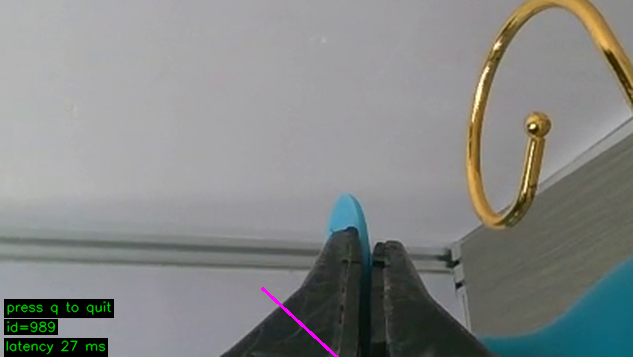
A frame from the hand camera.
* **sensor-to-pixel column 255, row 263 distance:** 83.8 centimetres.
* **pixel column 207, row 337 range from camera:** 79.8 centimetres.
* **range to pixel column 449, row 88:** 53.7 centimetres.
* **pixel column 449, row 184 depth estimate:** 70.4 centimetres.
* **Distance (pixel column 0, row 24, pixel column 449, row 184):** 43.6 centimetres.
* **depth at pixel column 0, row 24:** 45.1 centimetres.
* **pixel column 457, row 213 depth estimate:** 77.9 centimetres.
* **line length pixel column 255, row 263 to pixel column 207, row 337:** 10.3 centimetres.
